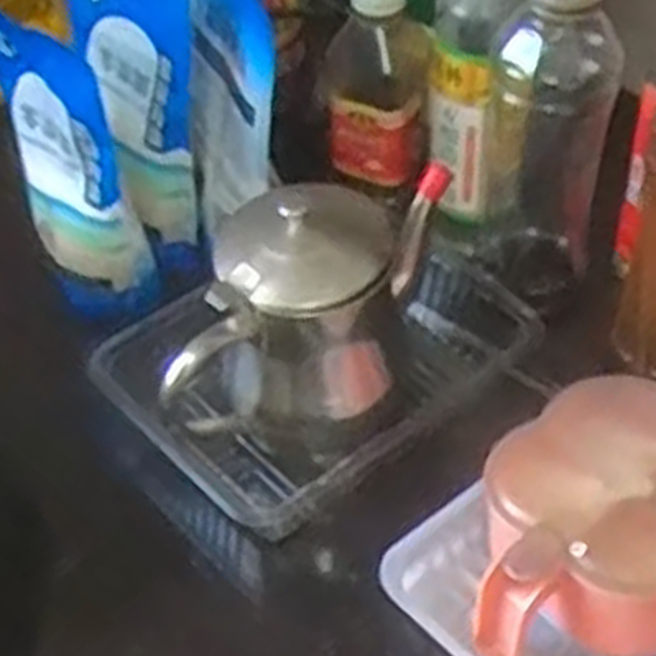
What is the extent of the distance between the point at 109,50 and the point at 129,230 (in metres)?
0.118

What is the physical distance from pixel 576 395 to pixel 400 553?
125mm

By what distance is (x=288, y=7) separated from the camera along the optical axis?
848mm

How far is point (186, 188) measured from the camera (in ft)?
2.513

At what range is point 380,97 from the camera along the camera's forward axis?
75.9cm

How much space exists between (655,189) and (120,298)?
351mm

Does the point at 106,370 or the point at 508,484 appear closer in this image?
the point at 508,484

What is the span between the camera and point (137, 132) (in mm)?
744

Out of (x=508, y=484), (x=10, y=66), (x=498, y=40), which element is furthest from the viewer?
(x=10, y=66)

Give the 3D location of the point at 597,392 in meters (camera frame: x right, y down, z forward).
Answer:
(0.141, 0.034, 0.625)

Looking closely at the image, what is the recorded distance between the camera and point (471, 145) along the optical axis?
2.358 ft

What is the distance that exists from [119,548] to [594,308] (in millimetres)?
327

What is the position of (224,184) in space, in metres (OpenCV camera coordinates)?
(-0.064, -0.088, 0.763)

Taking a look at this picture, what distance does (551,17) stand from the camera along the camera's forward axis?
0.625 metres

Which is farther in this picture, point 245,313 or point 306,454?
point 306,454

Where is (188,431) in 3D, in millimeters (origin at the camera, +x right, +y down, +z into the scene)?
(-73, 54, 624)

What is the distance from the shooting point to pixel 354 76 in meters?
0.761

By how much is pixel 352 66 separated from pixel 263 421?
0.235m

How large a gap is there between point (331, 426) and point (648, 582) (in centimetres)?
20.7

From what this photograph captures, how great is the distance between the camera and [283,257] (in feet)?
2.017

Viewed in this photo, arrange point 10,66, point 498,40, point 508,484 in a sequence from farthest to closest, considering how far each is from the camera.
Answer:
point 10,66, point 498,40, point 508,484

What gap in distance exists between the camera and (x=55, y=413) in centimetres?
96.9

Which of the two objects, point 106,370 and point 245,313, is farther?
point 106,370
